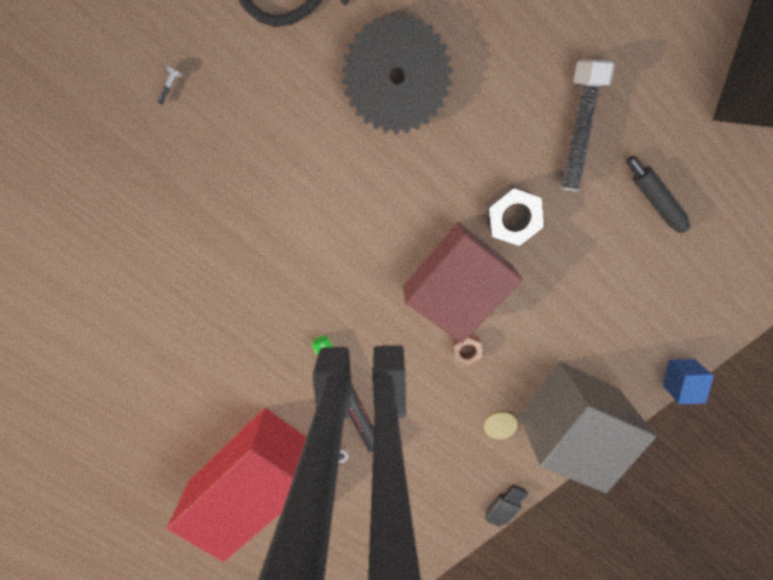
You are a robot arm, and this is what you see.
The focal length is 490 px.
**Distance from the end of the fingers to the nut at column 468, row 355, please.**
About 15 cm straight-line.

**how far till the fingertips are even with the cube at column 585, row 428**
It's 9 cm.

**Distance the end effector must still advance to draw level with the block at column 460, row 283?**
10 cm more.

